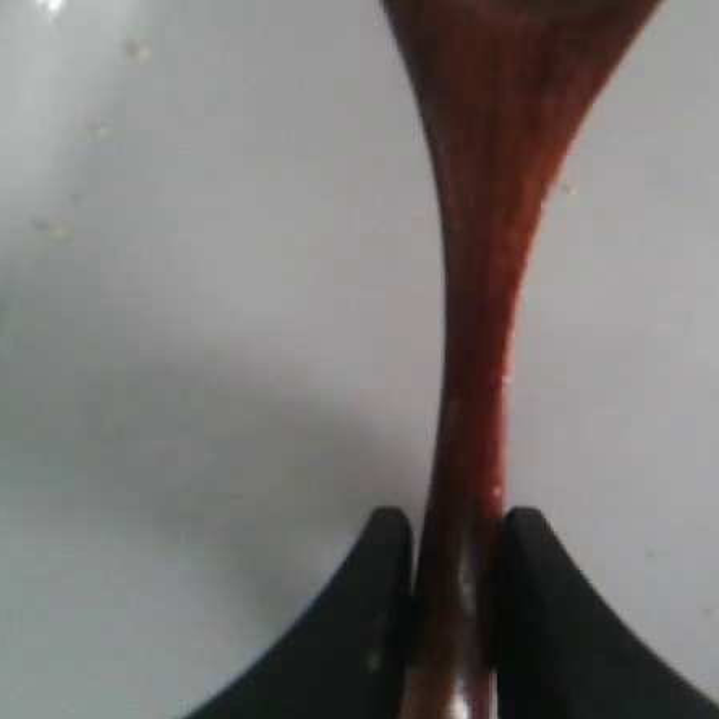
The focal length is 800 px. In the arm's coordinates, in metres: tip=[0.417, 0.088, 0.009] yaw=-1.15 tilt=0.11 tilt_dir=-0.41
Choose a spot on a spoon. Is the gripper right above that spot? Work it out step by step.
Spoon: pixel (507, 73)
Where the gripper would land: (456, 566)
Gap right in the picture ≈ 0.002 m
Gap up in the picture ≈ 0.069 m
Picture right, in the arm's axes = (cos(yaw), sin(yaw)) = (cos(-1.15), sin(-1.15)) = (0.408, -0.913)
Picture up, in the arm's axes = (-sin(yaw), cos(yaw)) = (0.913, 0.408)
Move = gap right × picture right + gap up × picture up = 0.002 × (0.408, -0.913) + 0.069 × (0.913, 0.408) = (0.064, 0.026) m
Target = tip + move = (0.417, 0.088) + (0.064, 0.026) = (0.481, 0.114) m
Distance to move = √(0.064² + 0.026²) = 0.069 m
Lined up (within 0.02 m)? 0.069 ≥ 0.02, so no
